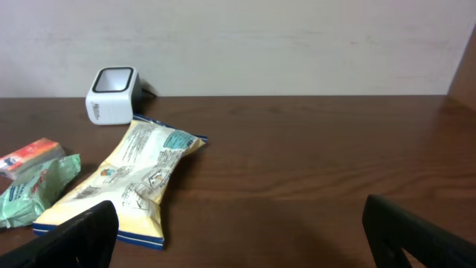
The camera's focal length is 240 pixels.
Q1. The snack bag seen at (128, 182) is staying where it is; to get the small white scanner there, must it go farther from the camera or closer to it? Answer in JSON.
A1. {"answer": "closer"}

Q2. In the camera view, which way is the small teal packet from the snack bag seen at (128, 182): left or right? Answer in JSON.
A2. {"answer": "left"}

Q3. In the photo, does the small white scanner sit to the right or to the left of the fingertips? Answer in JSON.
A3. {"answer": "left"}

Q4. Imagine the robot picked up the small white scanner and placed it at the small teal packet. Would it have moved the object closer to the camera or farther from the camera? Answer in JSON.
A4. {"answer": "closer"}

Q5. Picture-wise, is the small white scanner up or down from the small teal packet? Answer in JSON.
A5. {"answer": "up"}

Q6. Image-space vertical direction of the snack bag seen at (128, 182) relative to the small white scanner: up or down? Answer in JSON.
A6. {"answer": "down"}

